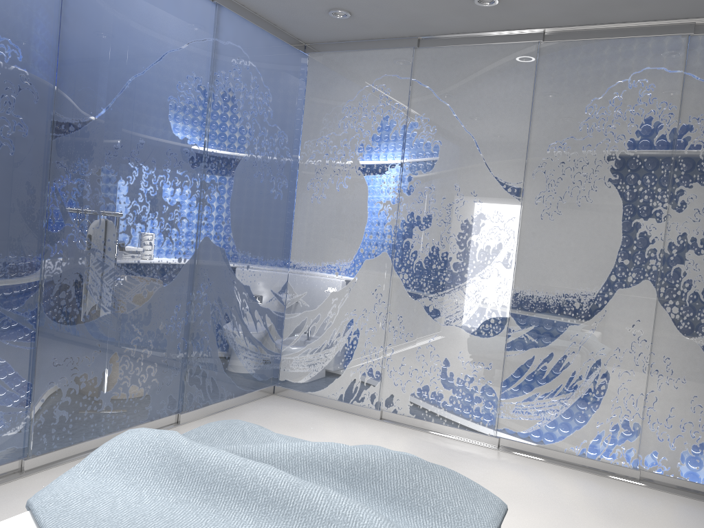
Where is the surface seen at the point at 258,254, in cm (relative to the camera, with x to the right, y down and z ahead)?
(-69, -7, 446)

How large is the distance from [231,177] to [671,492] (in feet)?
10.9

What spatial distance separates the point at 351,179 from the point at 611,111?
1.80 meters

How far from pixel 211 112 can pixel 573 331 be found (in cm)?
268

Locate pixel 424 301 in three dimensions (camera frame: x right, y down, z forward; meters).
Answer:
(0.51, 0.26, 4.29)

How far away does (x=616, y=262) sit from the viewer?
3.74 meters

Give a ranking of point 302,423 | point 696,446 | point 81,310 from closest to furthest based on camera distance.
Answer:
point 81,310 < point 696,446 < point 302,423

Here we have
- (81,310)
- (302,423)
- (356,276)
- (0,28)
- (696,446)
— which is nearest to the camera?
(0,28)

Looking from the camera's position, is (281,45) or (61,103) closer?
(61,103)

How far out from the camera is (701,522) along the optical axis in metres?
3.20

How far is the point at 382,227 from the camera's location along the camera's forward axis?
4.41m

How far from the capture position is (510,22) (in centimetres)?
385

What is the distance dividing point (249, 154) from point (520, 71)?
190 cm

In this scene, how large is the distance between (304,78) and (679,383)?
3.36m

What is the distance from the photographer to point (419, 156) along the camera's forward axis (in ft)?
14.1

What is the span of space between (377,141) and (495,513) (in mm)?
3007

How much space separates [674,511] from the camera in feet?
10.9

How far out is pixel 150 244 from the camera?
3.56 m

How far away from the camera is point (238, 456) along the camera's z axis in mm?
1955

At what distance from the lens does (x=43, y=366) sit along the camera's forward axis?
9.91ft

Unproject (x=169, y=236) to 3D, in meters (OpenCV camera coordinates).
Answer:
(-1.10, -0.17, 3.68)

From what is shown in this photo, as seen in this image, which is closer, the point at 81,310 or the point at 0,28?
the point at 0,28

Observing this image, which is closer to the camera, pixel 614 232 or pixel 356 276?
pixel 614 232
